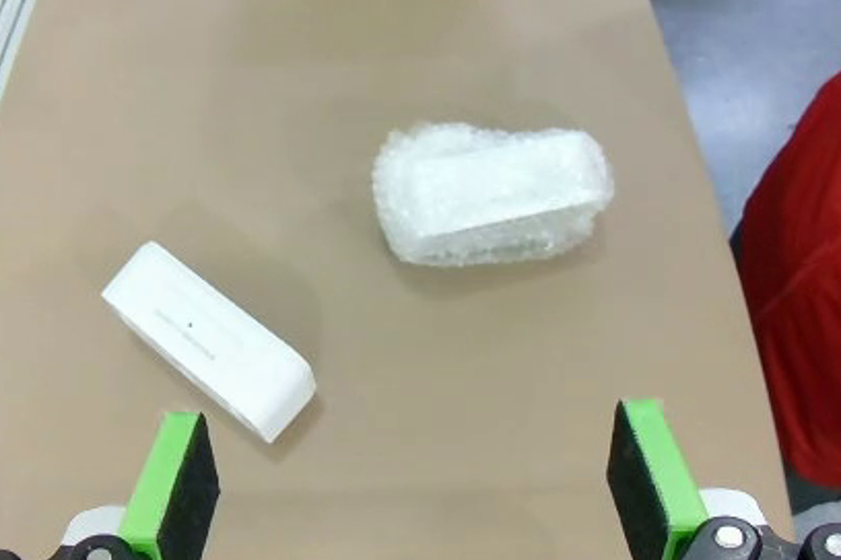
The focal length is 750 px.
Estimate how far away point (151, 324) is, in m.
0.42
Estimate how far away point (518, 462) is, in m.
0.46
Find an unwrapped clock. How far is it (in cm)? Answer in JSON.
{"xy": [207, 338], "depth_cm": 41.7}
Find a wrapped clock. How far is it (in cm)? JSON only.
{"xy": [489, 196], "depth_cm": 46.2}
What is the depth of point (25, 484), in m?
0.43
